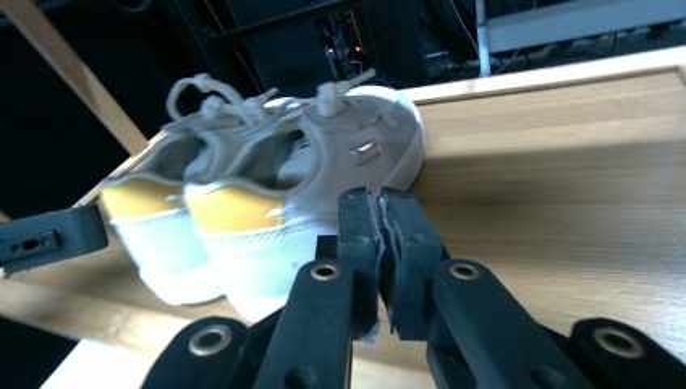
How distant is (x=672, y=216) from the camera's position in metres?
0.132

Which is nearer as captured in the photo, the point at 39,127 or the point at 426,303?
the point at 426,303

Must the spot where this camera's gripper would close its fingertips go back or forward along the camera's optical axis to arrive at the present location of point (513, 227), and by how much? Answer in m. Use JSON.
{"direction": "forward", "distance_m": 0.038}

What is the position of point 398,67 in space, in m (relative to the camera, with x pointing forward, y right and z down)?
(1.896, 0.304, -0.683)

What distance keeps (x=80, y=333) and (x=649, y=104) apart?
32.3 centimetres

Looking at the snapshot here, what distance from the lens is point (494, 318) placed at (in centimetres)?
5.7

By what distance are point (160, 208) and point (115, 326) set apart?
83 millimetres

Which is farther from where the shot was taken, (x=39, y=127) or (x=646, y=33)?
(x=646, y=33)

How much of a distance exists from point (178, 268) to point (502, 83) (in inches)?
8.78

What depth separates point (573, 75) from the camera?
21.4 centimetres

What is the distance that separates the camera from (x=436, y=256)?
0.074 m

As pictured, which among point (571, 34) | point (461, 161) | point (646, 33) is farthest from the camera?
point (646, 33)

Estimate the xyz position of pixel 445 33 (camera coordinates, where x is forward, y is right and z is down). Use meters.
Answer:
(1.864, 0.550, -0.855)

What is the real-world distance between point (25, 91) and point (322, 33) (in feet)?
3.569

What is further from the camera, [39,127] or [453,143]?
[39,127]

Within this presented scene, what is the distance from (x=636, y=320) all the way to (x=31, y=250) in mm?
244

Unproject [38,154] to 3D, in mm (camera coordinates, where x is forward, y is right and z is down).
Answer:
(1010, -881, -114)

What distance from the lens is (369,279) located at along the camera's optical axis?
0.075 meters

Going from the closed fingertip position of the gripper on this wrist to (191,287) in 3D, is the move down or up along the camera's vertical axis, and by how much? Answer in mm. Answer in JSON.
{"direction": "down", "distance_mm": 38}

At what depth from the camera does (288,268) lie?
0.112 meters

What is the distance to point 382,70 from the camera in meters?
1.952

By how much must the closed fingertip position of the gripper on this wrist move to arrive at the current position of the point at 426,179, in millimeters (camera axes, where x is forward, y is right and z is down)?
(81, 37, -15)

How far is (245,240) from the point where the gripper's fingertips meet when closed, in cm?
4.5

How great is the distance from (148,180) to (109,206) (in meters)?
0.022

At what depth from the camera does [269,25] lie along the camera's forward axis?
4.143ft

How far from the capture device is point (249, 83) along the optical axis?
148.9cm

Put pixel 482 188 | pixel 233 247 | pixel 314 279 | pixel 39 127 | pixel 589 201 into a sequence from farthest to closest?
pixel 39 127 > pixel 482 188 > pixel 589 201 > pixel 233 247 > pixel 314 279
